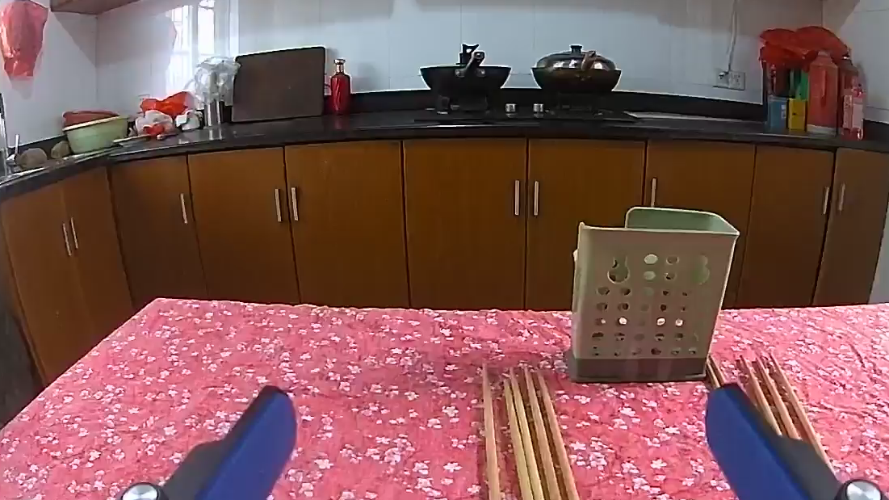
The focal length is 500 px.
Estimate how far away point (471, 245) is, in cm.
150.9
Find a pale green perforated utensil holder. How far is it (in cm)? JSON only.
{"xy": [647, 297], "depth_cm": 38.2}
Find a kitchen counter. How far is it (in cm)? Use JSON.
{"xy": [505, 123], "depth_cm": 140.5}
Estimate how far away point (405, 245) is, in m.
1.494
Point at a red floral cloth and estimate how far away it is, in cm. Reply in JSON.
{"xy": [304, 374], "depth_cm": 40.7}
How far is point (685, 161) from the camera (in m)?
1.469
